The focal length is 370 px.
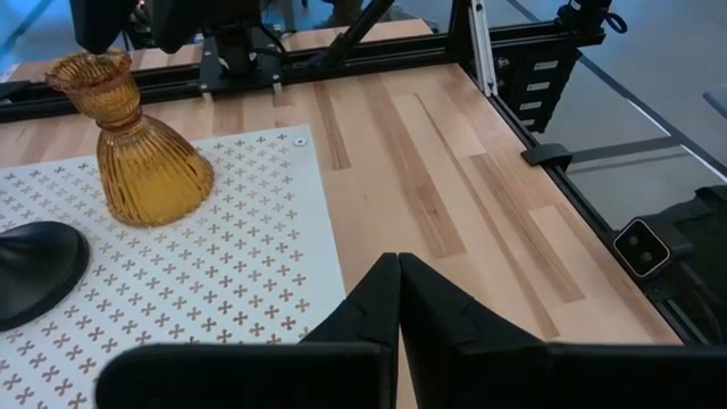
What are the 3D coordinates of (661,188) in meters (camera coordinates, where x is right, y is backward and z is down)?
(1.562, -1.922, -0.109)

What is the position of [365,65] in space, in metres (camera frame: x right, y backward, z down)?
(-0.002, -0.662, -0.258)

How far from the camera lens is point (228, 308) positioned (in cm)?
20.1

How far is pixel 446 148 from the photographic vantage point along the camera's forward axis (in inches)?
20.52

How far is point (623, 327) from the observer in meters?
0.337

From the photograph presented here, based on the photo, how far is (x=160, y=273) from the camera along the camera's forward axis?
220mm

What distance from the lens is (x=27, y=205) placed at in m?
0.255

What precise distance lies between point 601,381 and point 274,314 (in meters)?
0.181

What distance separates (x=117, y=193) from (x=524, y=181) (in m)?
0.436

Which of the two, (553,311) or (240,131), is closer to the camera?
(553,311)

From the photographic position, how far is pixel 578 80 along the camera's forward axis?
8.895ft

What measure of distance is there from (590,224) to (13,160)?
76.4 centimetres

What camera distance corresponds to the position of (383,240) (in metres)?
0.411

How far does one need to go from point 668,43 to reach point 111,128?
13.703ft

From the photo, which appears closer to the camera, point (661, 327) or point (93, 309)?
point (93, 309)

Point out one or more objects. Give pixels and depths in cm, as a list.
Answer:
- amber holder (140,149): 22.1 cm

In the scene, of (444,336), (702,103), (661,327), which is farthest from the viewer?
(702,103)

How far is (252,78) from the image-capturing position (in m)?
0.605
